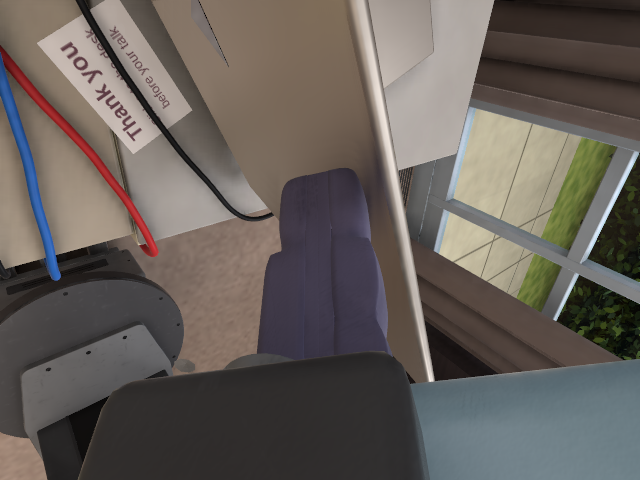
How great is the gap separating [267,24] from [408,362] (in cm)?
15.6

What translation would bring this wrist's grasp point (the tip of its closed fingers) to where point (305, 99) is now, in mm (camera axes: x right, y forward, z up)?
(-6, -5, 25)

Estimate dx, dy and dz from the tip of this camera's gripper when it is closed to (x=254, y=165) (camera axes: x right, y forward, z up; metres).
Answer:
(-0.045, 0.148, 0.035)

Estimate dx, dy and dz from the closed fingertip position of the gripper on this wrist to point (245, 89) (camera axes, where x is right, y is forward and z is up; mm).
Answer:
(-33, 50, 49)

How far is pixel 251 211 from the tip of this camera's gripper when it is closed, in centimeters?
28.0

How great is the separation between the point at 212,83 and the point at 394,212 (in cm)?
16.7

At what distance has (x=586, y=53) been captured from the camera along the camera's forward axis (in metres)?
0.922

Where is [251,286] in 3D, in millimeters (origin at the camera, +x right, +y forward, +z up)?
(-253, 1494, -172)

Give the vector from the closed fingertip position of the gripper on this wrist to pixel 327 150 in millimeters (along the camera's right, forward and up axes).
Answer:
(0, 3, 13)

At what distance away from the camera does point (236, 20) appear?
12.7 cm

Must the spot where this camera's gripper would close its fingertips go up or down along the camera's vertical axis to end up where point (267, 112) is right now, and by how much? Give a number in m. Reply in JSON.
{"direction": "up", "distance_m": 0.036}

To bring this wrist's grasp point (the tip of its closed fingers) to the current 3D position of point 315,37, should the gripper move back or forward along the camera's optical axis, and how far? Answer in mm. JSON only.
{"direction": "back", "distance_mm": 32}

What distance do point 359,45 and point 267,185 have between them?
196mm

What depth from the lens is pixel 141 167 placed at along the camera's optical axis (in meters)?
0.305

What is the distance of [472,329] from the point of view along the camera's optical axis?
5.159 feet

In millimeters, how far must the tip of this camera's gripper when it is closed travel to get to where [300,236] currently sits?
25

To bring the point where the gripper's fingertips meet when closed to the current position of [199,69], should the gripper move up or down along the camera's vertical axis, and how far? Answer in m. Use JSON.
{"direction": "up", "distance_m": 0.087}

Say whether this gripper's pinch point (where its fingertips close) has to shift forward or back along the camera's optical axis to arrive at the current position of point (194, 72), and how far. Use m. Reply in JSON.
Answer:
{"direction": "forward", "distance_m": 0.145}

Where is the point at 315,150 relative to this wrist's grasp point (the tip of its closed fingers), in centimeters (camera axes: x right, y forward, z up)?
(-0.4, 1.4, 1.5)

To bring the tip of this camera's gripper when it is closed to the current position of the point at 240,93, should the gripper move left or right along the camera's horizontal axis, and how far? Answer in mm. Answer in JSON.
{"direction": "left", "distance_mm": 38}
